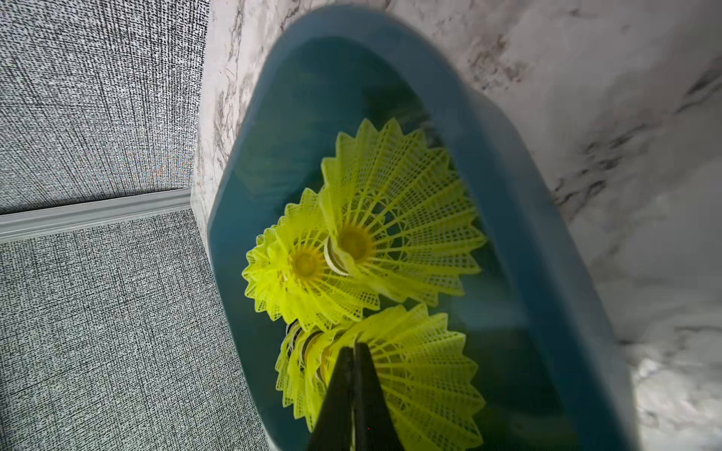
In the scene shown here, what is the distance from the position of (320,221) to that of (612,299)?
111mm

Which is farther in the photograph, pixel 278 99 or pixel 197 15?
pixel 197 15

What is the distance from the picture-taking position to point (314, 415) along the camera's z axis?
0.137 metres

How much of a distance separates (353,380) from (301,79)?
3.50 inches

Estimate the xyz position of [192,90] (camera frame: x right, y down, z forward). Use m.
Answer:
(-0.259, -0.195, 0.411)

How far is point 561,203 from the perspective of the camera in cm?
8.3

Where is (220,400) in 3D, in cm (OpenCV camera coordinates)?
(-30.8, 39.8, 59.4)

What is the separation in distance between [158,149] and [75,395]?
0.468 m

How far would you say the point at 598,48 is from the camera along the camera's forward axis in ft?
0.229

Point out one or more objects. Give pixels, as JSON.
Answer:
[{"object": "storage box", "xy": [519, 219]}]

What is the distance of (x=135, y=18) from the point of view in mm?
301

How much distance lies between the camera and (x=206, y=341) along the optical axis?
61.6 centimetres

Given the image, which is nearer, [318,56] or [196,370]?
[318,56]

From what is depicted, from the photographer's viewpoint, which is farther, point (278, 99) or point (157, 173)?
point (157, 173)

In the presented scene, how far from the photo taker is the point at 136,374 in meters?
0.534

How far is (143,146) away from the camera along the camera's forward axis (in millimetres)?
488

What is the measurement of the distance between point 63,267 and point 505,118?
2.626ft

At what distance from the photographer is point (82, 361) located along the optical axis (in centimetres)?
49.9
